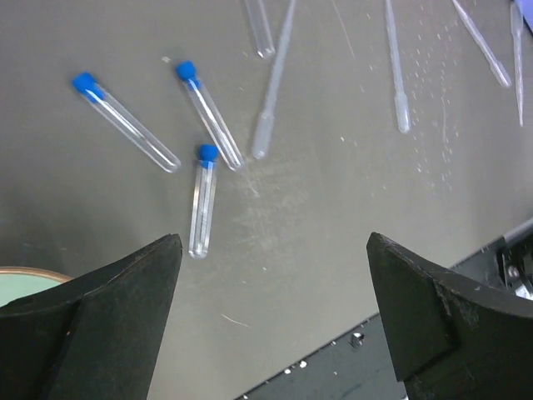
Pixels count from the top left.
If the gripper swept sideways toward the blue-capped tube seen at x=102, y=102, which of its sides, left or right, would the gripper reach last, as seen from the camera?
Left

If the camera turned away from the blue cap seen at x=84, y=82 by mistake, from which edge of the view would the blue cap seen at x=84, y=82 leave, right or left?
Left

